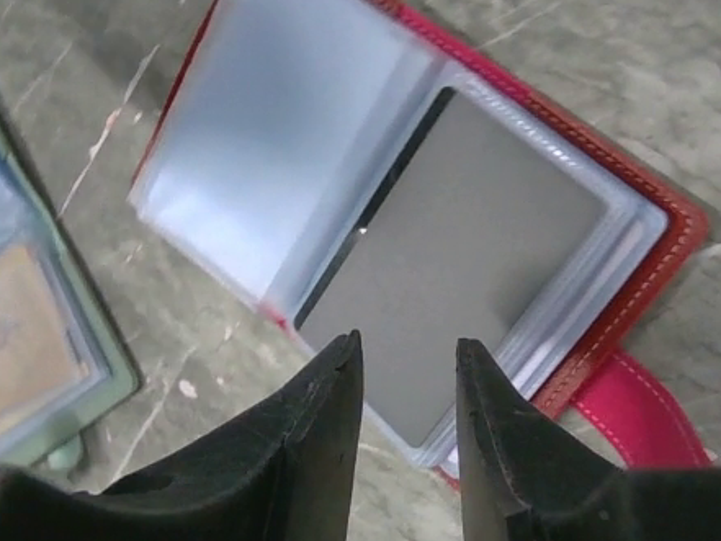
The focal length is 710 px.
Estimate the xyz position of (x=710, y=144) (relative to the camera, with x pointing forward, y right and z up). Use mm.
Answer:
(166, 86, 31)

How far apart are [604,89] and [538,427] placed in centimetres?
11.6

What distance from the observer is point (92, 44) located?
0.260 metres

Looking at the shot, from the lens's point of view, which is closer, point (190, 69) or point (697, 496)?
point (697, 496)

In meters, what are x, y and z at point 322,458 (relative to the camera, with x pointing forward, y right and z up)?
(0.099, -0.005, -0.026)

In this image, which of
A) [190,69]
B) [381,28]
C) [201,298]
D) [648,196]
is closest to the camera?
[648,196]

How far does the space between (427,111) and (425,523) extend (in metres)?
0.124

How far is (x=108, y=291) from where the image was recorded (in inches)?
10.69

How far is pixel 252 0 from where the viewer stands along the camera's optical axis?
0.208 m

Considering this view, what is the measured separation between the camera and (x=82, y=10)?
261mm

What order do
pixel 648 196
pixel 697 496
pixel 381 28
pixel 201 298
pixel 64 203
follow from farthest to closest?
pixel 64 203 > pixel 201 298 > pixel 381 28 > pixel 648 196 > pixel 697 496

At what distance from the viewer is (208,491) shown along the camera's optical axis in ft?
0.233

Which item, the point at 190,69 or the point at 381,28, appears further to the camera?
the point at 190,69

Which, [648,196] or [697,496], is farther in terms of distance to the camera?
[648,196]

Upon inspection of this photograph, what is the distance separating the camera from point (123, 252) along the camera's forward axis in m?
0.265

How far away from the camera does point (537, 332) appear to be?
0.586ft

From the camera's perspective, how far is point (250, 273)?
0.221 m

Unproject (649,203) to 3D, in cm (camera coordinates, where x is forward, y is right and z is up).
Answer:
(16.6, 7.0, 1.6)

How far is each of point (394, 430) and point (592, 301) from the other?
2.64 inches

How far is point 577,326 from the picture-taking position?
0.176m

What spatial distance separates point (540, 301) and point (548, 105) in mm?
52

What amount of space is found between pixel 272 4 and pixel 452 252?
0.291ft

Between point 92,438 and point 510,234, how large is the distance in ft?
0.631
